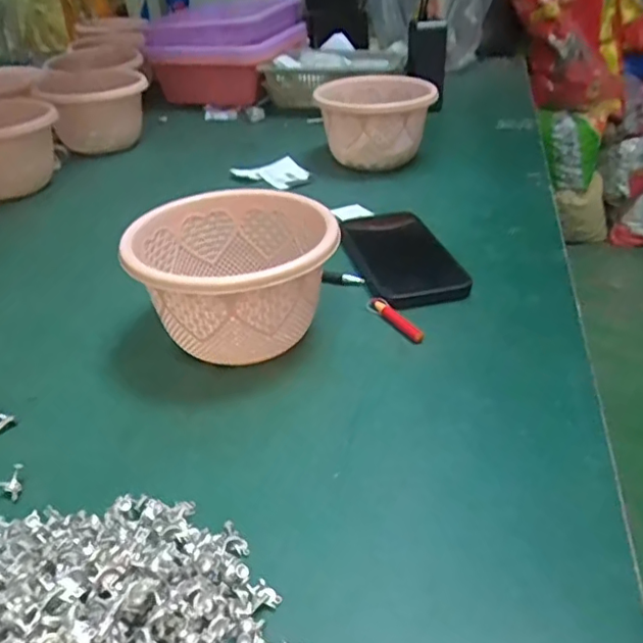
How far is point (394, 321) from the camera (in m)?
0.474
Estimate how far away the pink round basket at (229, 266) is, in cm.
44.8
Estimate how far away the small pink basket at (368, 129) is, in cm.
77.4
